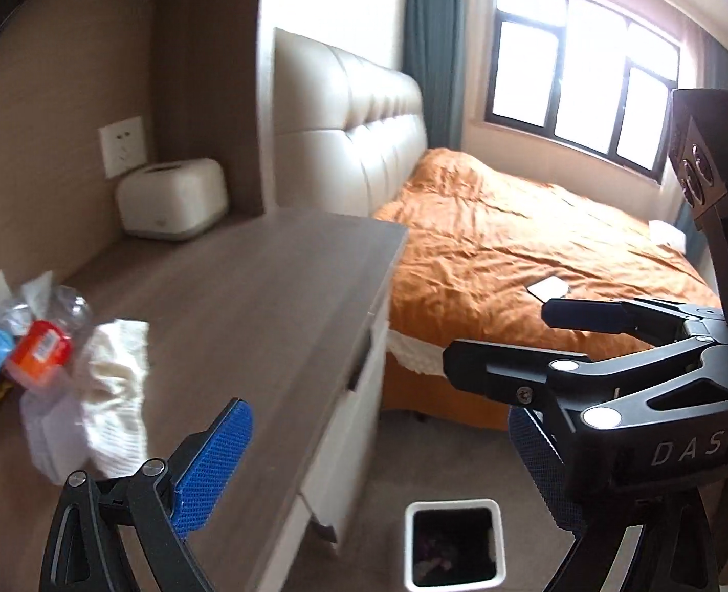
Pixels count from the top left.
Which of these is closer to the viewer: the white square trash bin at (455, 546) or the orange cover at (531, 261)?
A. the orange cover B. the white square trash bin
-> B
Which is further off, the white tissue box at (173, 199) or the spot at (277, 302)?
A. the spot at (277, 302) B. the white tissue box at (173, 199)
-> B
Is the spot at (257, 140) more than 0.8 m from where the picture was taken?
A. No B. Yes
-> A
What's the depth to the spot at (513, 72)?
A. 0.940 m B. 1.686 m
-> B
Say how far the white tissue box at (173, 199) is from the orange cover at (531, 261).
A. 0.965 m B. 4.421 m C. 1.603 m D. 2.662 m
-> A
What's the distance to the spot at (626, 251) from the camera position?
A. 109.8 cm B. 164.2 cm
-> A
